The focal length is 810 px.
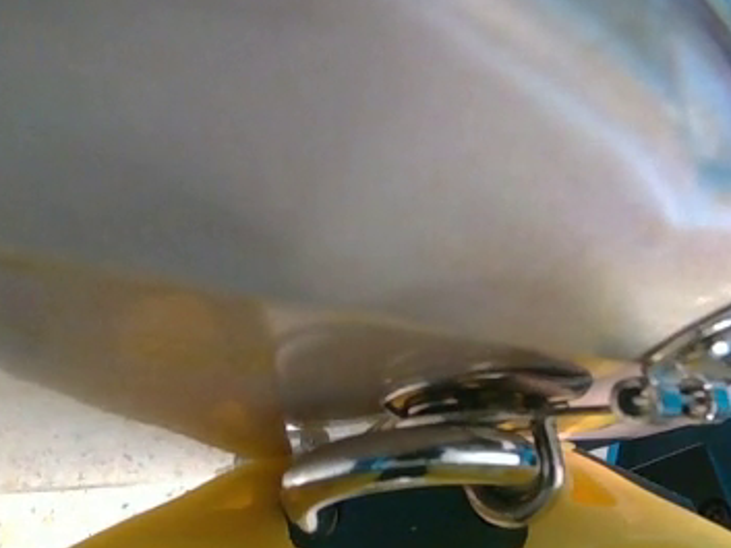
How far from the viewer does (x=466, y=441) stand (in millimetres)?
69

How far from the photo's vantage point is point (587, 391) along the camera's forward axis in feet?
0.27

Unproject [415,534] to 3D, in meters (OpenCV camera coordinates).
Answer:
(0.004, 0.023, 0.073)

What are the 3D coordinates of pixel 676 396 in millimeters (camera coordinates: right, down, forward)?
(31, 12, 80)

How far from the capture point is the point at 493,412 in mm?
78

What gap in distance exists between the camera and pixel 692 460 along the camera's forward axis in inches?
6.85

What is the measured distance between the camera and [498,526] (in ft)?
0.24

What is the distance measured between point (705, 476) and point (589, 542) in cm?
11.3

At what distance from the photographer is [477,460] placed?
6.9 centimetres

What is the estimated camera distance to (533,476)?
0.237ft

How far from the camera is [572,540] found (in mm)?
71

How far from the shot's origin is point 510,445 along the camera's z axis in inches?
2.79

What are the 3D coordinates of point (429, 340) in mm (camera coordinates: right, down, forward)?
(5, 5, 68)
